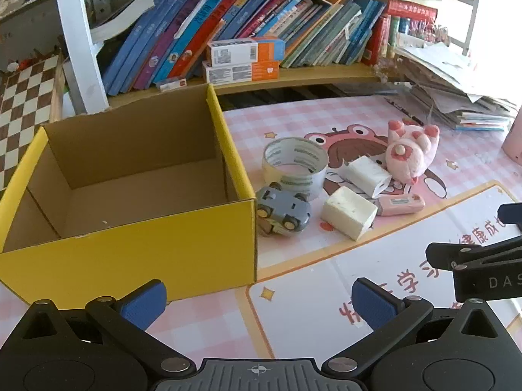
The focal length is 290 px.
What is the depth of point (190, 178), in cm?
37.7
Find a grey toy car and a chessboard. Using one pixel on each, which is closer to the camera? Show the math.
Grey toy car: pixel (285, 211), depth ~ 28.4 cm
Chessboard: pixel (30, 94), depth ~ 34.2 cm
Depths: 28.4 < 34.2
Closer to the camera: grey toy car
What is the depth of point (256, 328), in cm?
24.6
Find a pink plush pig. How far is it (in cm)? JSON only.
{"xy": [412, 146], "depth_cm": 34.0}
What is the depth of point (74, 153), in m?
0.323
